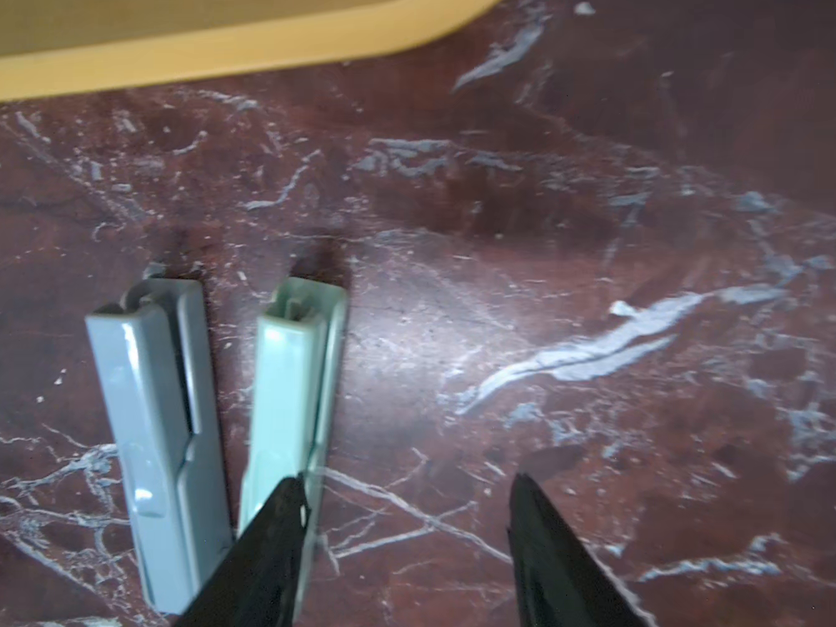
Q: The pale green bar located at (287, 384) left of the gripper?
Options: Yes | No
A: Yes
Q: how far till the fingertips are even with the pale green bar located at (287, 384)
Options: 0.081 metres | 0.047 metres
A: 0.047 metres
